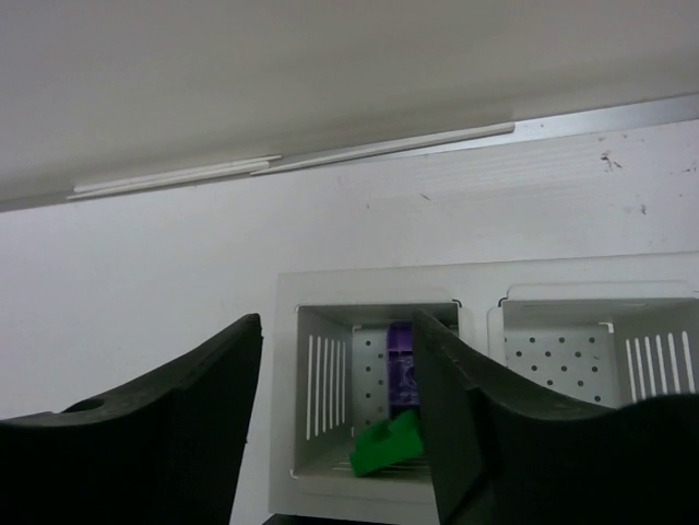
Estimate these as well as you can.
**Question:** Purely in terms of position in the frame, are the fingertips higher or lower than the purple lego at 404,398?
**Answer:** higher

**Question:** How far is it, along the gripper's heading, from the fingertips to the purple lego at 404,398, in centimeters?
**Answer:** 1.5 cm

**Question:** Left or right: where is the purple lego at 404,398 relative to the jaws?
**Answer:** right

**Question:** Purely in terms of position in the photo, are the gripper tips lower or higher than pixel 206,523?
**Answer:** higher

